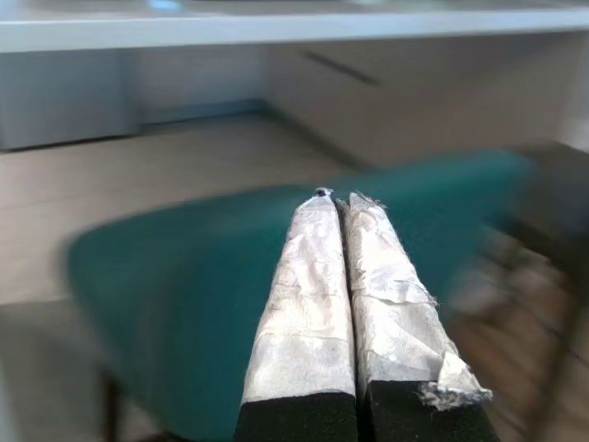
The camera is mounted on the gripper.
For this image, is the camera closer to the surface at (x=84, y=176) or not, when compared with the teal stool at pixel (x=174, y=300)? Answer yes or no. no
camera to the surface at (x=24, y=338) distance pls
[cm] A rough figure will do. Close to 136 cm.
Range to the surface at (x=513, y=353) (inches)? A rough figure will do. 58 in from the camera.
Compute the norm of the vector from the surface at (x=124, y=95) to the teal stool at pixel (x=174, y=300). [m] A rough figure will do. Just about 2.32 m.
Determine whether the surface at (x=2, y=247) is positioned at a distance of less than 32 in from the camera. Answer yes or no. no
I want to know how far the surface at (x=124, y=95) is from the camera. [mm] Its depth is about 2503 mm.
